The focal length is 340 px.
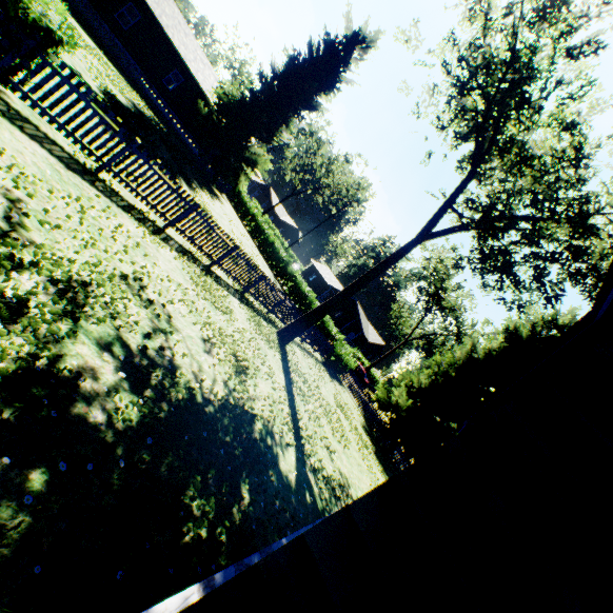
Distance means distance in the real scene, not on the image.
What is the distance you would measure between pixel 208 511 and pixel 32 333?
3.20 m

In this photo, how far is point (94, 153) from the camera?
828cm

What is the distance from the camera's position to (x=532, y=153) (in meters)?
18.5

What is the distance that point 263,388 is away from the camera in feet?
32.5

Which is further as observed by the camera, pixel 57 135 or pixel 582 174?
pixel 582 174

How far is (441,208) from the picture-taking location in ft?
54.3

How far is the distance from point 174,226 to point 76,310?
6.77 m

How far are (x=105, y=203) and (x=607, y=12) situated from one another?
1774 cm

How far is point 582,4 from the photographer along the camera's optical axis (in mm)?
13294

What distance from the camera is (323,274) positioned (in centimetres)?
6725

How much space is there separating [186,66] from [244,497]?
114ft

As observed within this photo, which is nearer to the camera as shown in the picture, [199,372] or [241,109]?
[199,372]

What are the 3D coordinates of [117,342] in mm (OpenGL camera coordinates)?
(-2927, -567, -5190)

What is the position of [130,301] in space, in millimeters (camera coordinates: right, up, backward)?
(-3270, 82, -6210)

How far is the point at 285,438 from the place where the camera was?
901cm

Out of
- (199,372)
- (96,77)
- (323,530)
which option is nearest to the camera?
(323,530)

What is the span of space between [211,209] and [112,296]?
18333mm

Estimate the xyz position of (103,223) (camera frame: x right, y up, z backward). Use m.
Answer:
(-4.39, 1.78, -7.24)

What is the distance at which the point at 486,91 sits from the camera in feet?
42.1

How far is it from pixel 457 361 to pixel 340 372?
8.95 metres

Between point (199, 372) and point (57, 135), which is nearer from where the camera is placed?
point (199, 372)

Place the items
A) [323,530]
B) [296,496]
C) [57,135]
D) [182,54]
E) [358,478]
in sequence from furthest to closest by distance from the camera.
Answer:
[182,54] → [358,478] → [57,135] → [296,496] → [323,530]

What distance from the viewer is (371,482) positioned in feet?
48.4
